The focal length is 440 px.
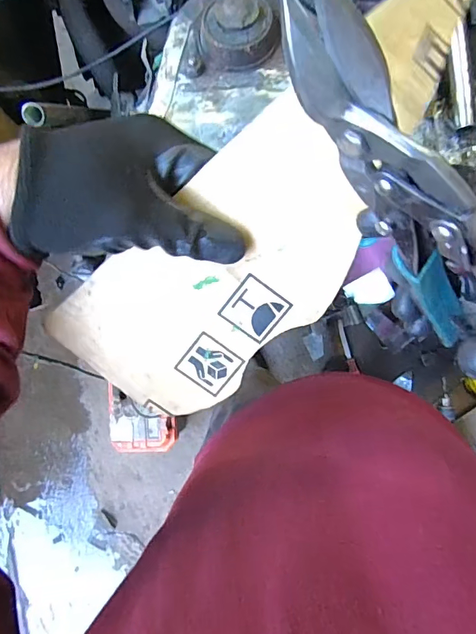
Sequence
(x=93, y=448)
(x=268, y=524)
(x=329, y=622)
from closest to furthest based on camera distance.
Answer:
(x=329, y=622) < (x=268, y=524) < (x=93, y=448)

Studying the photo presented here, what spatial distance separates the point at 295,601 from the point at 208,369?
0.14 meters

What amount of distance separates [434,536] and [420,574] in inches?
1.10

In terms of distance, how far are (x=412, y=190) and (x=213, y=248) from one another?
114mm

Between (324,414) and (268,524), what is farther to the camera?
(324,414)

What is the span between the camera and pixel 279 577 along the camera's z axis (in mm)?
227

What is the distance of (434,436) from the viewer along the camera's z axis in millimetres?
374

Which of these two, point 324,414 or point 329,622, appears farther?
point 324,414

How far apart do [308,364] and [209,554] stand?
1176 mm

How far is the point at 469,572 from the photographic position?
0.722 feet

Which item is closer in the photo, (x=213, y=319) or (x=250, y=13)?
(x=213, y=319)

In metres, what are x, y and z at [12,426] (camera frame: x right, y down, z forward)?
(-0.794, 0.386, 1.536)

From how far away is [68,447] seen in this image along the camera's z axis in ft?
5.03

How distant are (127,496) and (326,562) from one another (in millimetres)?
1416

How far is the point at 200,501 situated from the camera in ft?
1.12

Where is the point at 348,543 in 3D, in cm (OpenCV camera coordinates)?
(6.3, 12.9, 24.8)

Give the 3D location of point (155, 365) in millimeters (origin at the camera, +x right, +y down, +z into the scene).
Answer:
(-57, 33, 300)

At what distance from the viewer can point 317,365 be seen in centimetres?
140.4

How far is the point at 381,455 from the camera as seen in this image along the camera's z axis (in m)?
0.33

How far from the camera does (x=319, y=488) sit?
29.8 cm

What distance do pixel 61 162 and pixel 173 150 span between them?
59 millimetres

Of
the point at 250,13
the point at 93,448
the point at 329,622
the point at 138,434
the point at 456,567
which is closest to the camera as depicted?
the point at 329,622

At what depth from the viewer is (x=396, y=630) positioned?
7.81 inches
